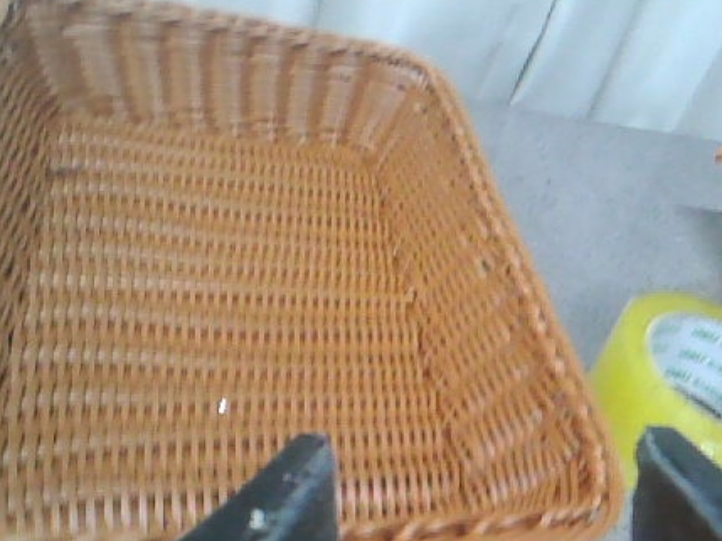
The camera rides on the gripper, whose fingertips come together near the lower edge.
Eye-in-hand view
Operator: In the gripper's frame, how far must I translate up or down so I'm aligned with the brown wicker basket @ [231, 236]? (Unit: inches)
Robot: It's 1.9 inches down in the gripper's frame.
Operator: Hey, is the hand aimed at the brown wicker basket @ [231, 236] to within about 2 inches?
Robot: No
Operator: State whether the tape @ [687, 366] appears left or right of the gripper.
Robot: For the tape @ [687, 366], it's right.
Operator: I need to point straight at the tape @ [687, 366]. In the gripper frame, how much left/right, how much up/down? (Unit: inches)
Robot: Go 4.5 inches right and 4.8 inches down.
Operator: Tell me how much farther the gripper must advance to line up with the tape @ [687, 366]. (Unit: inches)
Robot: Still 12.0 inches.
